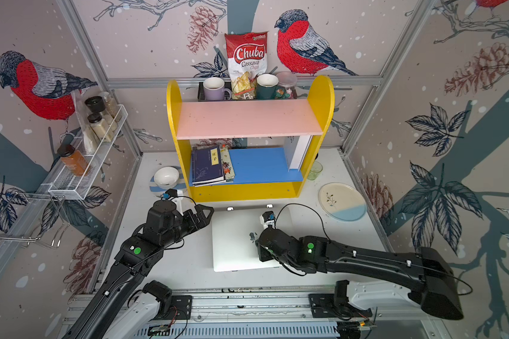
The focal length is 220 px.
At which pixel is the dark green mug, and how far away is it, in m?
(266, 85), 0.814 m
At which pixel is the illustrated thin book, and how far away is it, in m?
(228, 171), 0.941 m
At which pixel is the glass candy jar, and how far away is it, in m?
(287, 80), 0.858 m
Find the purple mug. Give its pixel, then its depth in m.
(215, 90), 0.826 m
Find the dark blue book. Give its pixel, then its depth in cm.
(207, 168), 92.9 cm
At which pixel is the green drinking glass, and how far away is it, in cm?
(316, 168), 110.5 cm
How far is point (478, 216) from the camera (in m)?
0.608
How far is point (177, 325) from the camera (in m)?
0.715
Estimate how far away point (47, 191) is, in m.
0.629
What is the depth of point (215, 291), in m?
0.800
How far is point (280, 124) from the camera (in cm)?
75.8
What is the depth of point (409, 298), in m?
0.479
